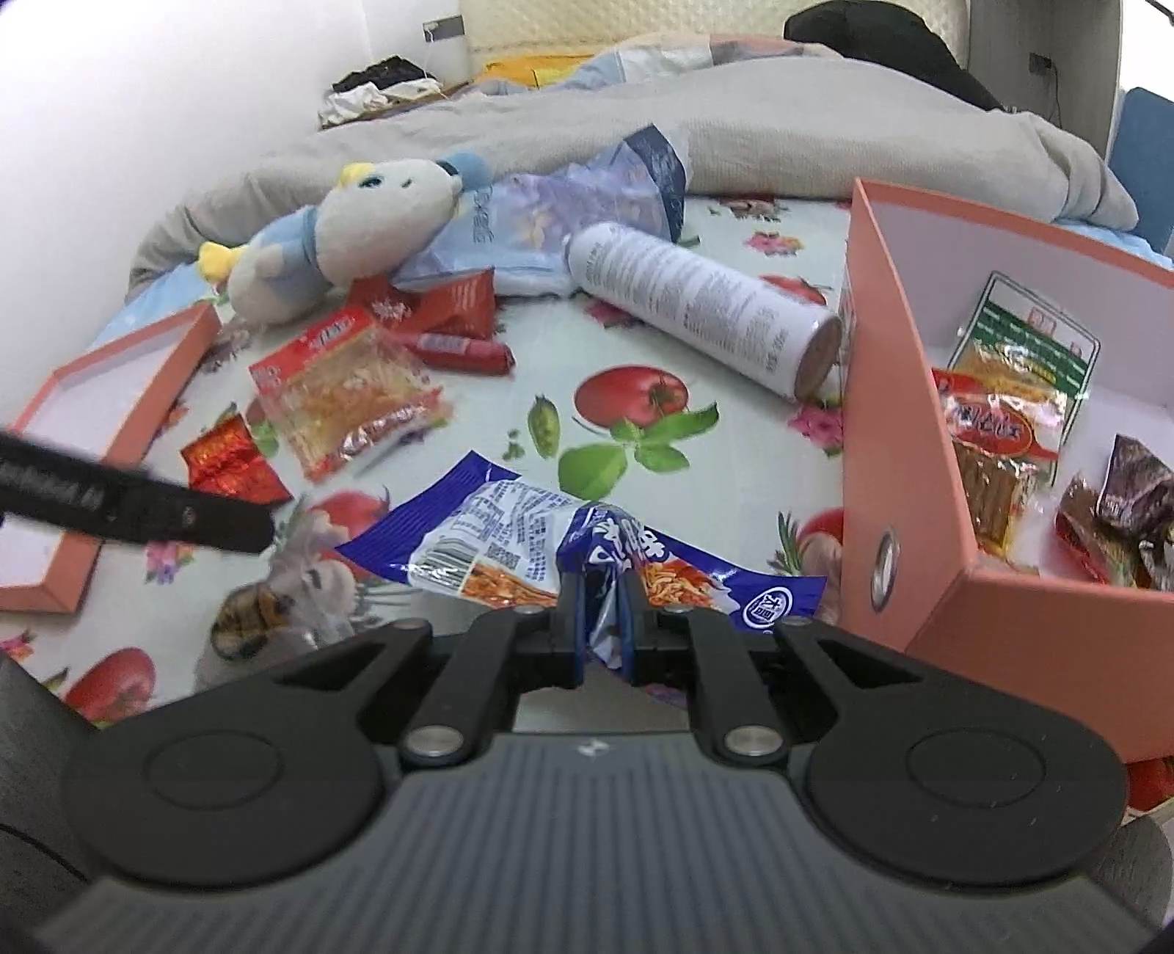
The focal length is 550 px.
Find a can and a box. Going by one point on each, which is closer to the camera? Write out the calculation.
Can: at (698, 309), depth ≈ 31.6 cm
Box: at (910, 456), depth ≈ 13.6 cm
Depths: 13.6 < 31.6
Answer: box
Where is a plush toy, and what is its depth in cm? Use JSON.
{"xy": [353, 228], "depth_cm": 37.0}
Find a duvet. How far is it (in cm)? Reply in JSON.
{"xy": [808, 125], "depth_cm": 54.7}
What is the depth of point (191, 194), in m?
0.617
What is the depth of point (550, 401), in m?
0.328
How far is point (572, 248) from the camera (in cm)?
39.6
